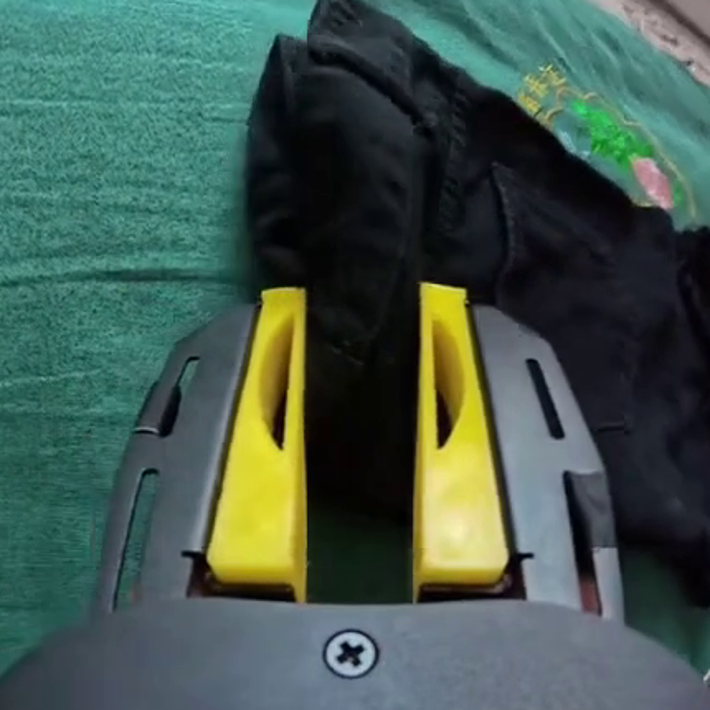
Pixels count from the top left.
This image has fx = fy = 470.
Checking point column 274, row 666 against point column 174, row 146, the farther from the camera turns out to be point column 174, row 146.
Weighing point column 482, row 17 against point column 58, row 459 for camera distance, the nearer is point column 58, row 459.
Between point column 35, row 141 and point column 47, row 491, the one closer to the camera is point column 47, row 491.
